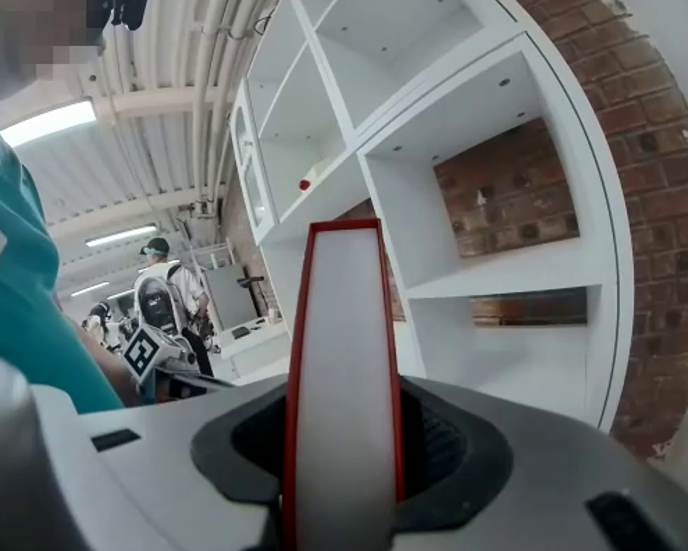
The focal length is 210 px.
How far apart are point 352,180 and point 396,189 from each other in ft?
0.524

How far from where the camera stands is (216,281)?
8.486 ft

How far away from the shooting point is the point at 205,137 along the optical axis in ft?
5.472

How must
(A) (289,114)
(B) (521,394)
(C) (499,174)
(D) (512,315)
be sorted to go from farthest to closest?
(A) (289,114), (D) (512,315), (C) (499,174), (B) (521,394)

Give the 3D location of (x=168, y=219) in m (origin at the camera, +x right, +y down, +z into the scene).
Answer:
(-3.499, -1.109, 3.434)

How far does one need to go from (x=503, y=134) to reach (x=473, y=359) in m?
0.517

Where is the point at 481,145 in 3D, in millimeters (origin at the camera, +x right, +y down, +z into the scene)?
(325, -308, 394)

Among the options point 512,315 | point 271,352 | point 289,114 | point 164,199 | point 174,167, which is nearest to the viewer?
point 512,315

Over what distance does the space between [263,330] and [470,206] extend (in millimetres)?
1721

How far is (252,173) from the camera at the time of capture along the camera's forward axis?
2.406 feet

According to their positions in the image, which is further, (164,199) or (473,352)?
(164,199)

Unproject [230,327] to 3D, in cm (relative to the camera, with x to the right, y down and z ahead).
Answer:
(-151.0, 69.2, 256.1)

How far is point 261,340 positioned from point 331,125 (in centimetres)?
138.9

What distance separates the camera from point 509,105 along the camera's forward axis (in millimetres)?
205

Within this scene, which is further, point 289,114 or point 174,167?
point 174,167

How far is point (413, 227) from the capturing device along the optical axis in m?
0.352

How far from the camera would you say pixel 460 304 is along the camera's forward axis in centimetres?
40.6

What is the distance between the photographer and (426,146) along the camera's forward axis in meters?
0.324

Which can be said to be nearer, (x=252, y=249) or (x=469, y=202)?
(x=469, y=202)

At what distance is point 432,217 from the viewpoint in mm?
391

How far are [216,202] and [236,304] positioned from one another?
160.9 cm

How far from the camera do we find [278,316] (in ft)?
6.583

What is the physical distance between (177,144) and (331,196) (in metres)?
2.670
